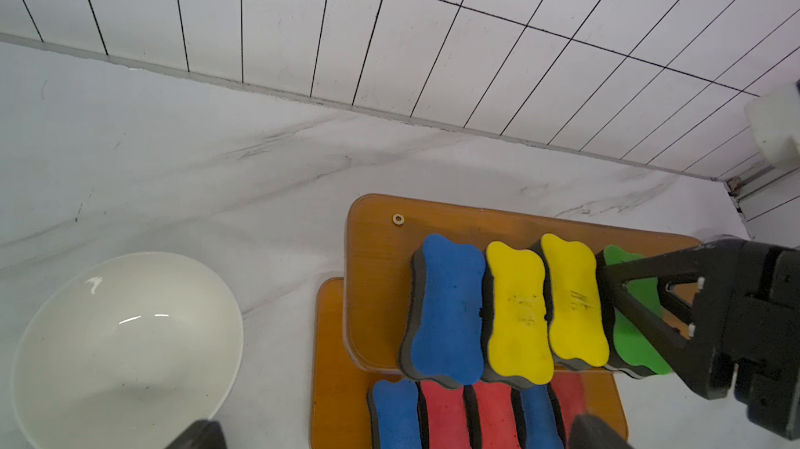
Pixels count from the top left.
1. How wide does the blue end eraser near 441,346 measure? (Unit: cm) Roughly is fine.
4 cm
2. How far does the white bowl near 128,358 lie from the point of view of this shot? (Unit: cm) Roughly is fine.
27 cm
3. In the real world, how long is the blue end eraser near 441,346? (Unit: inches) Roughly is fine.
3 in
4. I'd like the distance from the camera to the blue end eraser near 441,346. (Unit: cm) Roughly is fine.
18 cm
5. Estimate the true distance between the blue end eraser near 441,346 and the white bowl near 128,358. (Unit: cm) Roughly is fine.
23 cm
